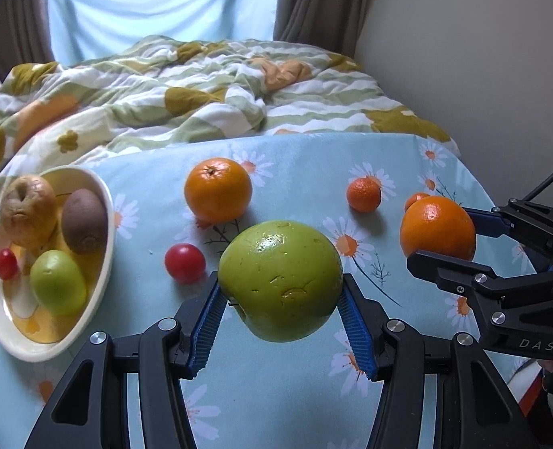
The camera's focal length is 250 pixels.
**Question:** By what amount is the spot at column 398, row 48 deeper than the daisy tablecloth at column 260, row 390, in cm?
**Answer:** 62.7 centimetres

**Question:** depth of the large green apple at column 280, row 280
Use cm.
**Answer:** 8.6 centimetres

**Question:** Taking 30 centimetres as the threshold, is the red tomato at column 185, row 263 beyond it from the camera?
**Answer:** nope

**Question:** Is the orange at column 438, row 228 or is the kiwi at column 84, row 221 the farther one from the camera?
**Answer:** the kiwi

**Question:** For this image, determine the depth of the spot at column 320, row 380. Use cm.
**Answer:** 16.1 centimetres

**Question:** need distance the large green apple at column 280, row 280 to the daisy tablecloth at column 260, row 390
Use cm.
**Answer:** 12.4 centimetres

**Question:** Which of the spot at column 372, row 131 and the spot at column 351, row 176 is at the greater distance from the camera?
**Answer:** the spot at column 372, row 131

**Question:** From the camera, how far is the spot at column 89, row 187, in cm?
**Answer:** 19.0 centimetres

